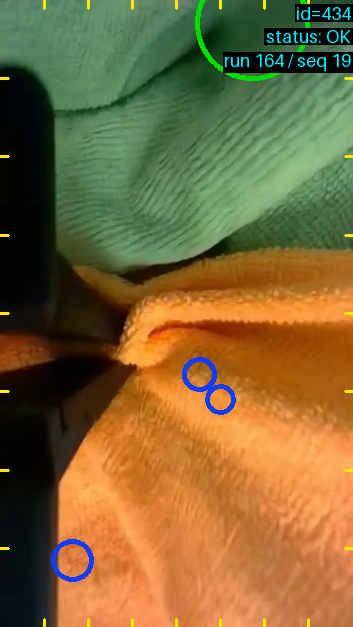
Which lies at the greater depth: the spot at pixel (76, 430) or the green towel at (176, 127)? green towel at (176, 127)
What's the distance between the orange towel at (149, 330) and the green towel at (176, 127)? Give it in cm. 5.7
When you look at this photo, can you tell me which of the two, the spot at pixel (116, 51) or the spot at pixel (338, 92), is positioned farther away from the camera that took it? spot at pixel (116, 51)
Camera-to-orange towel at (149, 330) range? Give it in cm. 9.4
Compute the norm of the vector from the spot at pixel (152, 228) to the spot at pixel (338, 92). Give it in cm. 5.3
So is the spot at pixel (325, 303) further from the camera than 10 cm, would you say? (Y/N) N
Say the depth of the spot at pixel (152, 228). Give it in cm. 9.2
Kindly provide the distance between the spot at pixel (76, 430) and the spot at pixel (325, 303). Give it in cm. 6.4
